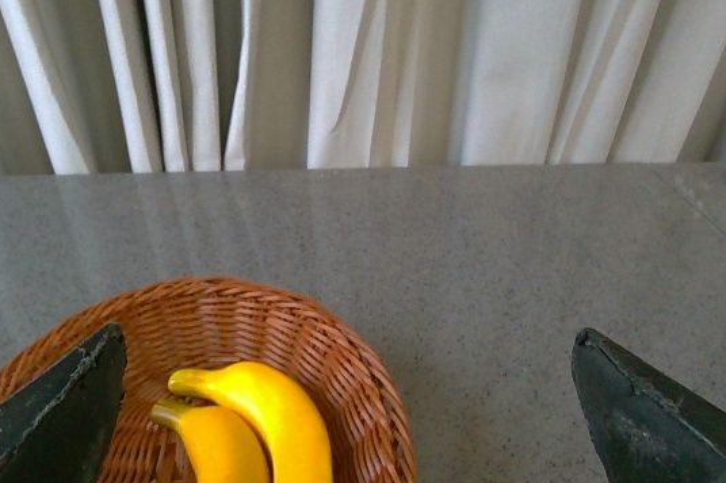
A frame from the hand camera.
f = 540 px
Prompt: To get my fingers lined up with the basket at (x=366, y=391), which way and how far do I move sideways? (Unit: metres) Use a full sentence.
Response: The left/right displacement of the basket at (x=366, y=391) relative to the tool tip is 0.026 metres right.

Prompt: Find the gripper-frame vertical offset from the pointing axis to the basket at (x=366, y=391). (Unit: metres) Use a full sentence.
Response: The gripper's vertical error to the basket at (x=366, y=391), expressed in its own frame, is 0.162 metres down.

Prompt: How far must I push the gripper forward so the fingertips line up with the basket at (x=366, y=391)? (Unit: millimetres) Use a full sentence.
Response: The approach depth from the fingertips to the basket at (x=366, y=391) is about 136 millimetres.

